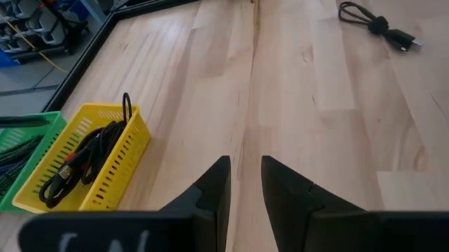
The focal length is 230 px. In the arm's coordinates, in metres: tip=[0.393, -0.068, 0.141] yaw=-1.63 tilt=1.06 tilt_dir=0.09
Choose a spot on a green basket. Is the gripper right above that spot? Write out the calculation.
Green basket: pixel (12, 136)
Where the gripper would land: (276, 240)
Offset right in the image ≈ -0.399 m
Offset up in the image ≈ 0.170 m
Image right, in the arm's axes = (cos(yaw), sin(yaw)) = (cos(-1.63), sin(-1.63)) = (-0.059, -0.998)
Image up, in the arm's axes = (-sin(yaw), cos(yaw)) = (0.998, -0.059)
Move = offset right * image right + offset up * image up = -0.399 * (-0.059, -0.998) + 0.170 * (0.998, -0.059) = (0.193, 0.388) m
Target = tip + move = (0.393, -0.068) + (0.193, 0.388) = (0.586, 0.320) m
Distance to move = sqrt(0.193^2 + 0.388^2) = 0.433 m
Lined up (within 0.02 m)? 0.433 >= 0.02, so no
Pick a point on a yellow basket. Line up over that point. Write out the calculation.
Yellow basket: pixel (99, 197)
Where the gripper would land: (276, 240)
Offset right in the image ≈ -0.189 m
Offset up in the image ≈ 0.047 m
Image right, in the arm's axes = (cos(yaw), sin(yaw)) = (cos(-1.63), sin(-1.63)) = (-0.059, -0.998)
Image up, in the arm's axes = (-sin(yaw), cos(yaw)) = (0.998, -0.059)
Move = offset right * image right + offset up * image up = -0.189 * (-0.059, -0.998) + 0.047 * (0.998, -0.059) = (0.058, 0.186) m
Target = tip + move = (0.393, -0.068) + (0.058, 0.186) = (0.451, 0.118) m
Distance to move = sqrt(0.058^2 + 0.186^2) = 0.195 m
Lined up to begin with (within 0.02 m)? 0.195 >= 0.02, so no
